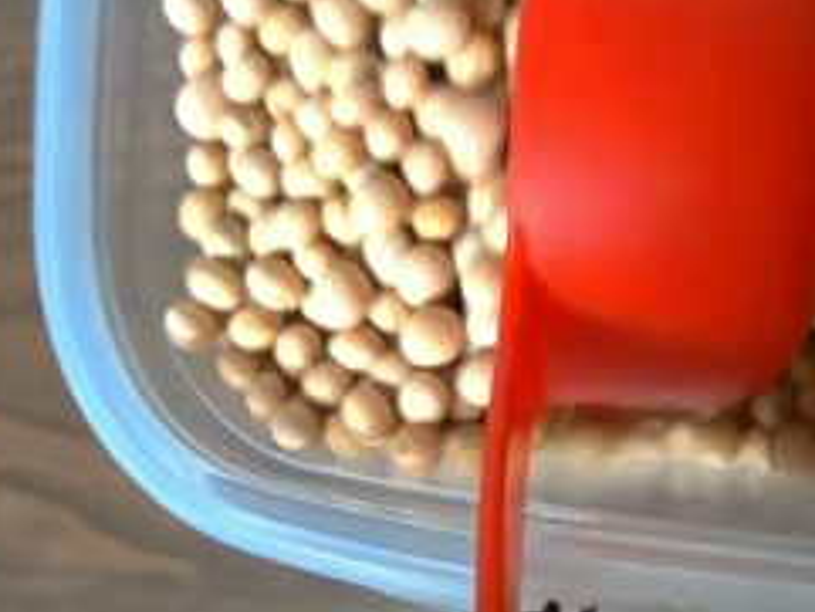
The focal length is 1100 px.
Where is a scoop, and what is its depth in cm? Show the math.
Pixel: (684, 38)
Opposite edges: (504, 271), (813, 299)
Apparent size = sqrt((813 - 504)**2 + (299 - 271)**2) = 310 px
Actual size ~ 3.2 cm
Depth = focal length * actual size / apparent size = 1100 * 3.2 / 310 = 11.4 cm
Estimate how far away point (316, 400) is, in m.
0.135
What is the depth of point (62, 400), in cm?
23.3
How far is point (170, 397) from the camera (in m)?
0.133
